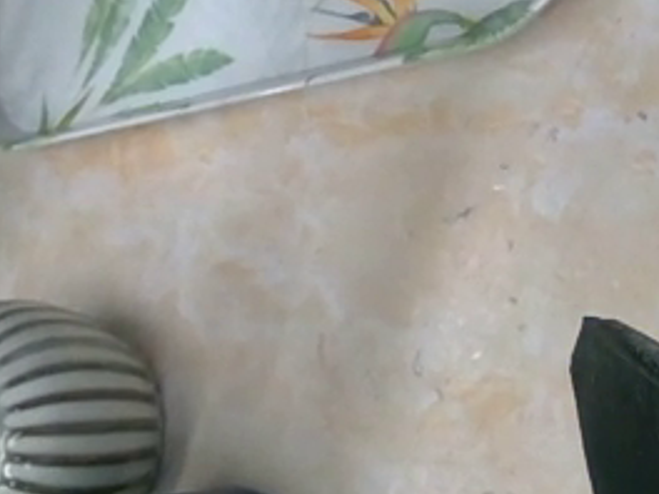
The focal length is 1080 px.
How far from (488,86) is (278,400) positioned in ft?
0.440

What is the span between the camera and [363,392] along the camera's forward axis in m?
0.373

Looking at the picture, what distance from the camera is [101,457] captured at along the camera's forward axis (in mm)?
383

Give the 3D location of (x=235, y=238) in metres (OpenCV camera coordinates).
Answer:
(-0.036, -0.004, 0.411)

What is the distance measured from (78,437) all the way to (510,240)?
6.40 inches

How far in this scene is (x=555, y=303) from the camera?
13.31 inches

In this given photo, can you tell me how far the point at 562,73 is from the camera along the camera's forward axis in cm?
34.4

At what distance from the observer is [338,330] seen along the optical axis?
1.250 ft

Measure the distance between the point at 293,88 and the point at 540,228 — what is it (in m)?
0.111

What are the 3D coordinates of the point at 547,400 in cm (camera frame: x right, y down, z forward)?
(6.6, 4.7, 33.6)

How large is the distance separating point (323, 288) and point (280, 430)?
0.053 metres

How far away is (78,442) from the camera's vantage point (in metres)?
0.375

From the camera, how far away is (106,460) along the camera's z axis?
38.5cm

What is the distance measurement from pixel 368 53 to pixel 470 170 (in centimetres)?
5.9

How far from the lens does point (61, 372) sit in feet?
1.243

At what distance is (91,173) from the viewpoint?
1.511ft

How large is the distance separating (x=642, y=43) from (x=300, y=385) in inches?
6.44

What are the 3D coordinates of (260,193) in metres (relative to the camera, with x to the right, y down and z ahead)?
(-0.026, -0.021, 0.408)
